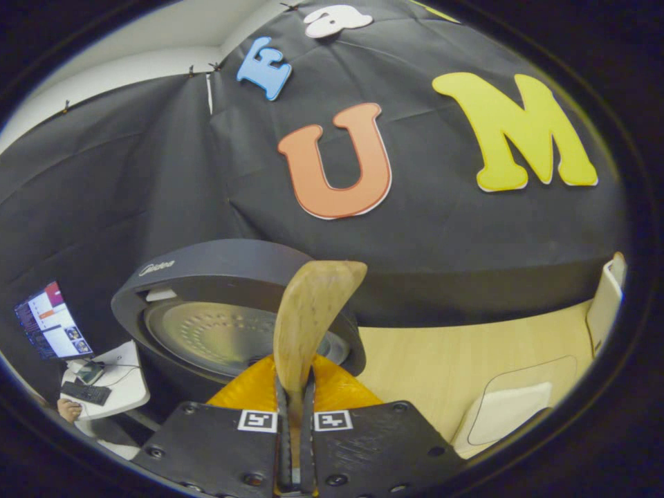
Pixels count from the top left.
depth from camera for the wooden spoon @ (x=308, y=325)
89 mm
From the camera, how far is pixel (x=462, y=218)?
441 mm
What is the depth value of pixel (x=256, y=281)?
97 mm
